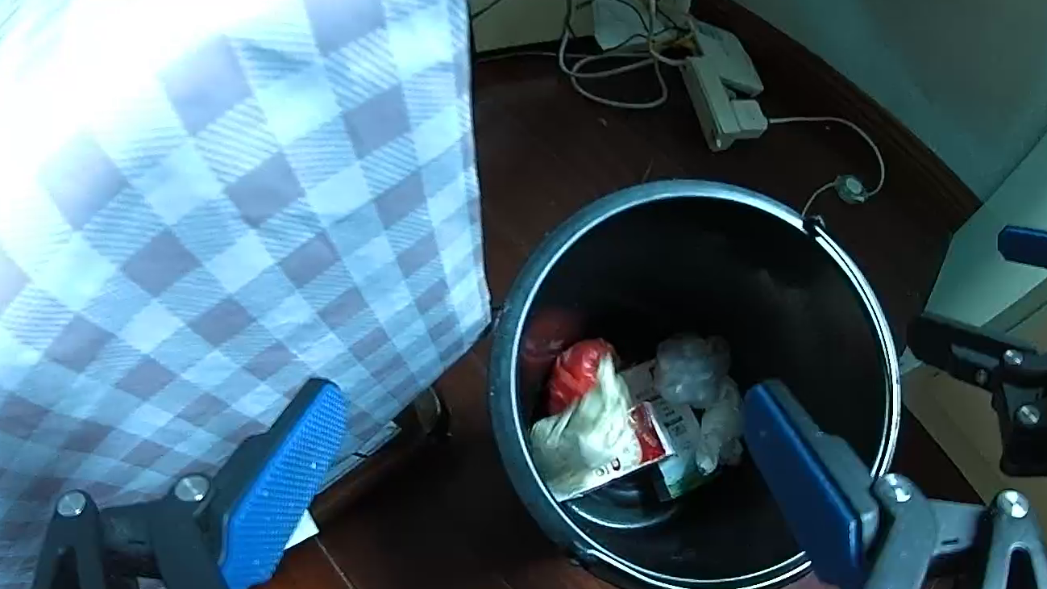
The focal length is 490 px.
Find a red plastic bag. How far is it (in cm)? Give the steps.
Pixel: (574, 373)
Opposite edges: (546, 400), (605, 340)
Size in pixels = sqrt((605 - 546)^2 + (400 - 340)^2) = 84 px
Physical size ≈ 7.1 cm
Distance = focal length * physical size / size in pixels = 490 * 7.1 / 84 = 41.4 cm
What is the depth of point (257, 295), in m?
0.112
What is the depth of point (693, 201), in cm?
29.9
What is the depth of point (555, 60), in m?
0.730
